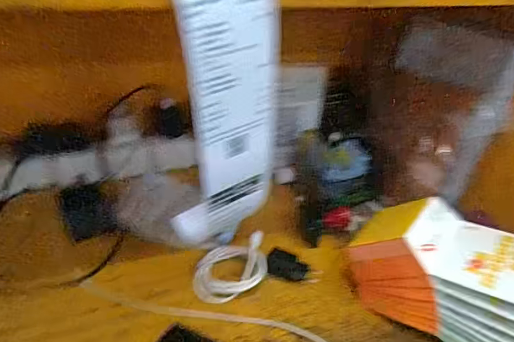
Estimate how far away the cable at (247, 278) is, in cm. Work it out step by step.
Edge pixels: (192, 287), (266, 257)
True size: about 10.8 cm
Size in pixels = sqrt((266 - 192)^2 + (287 - 257)^2) = 80 px
Focal length: about 420 px
Distance from the camera = focal length * true size / size in pixels = 420 * 10.8 / 80 = 56.7 cm
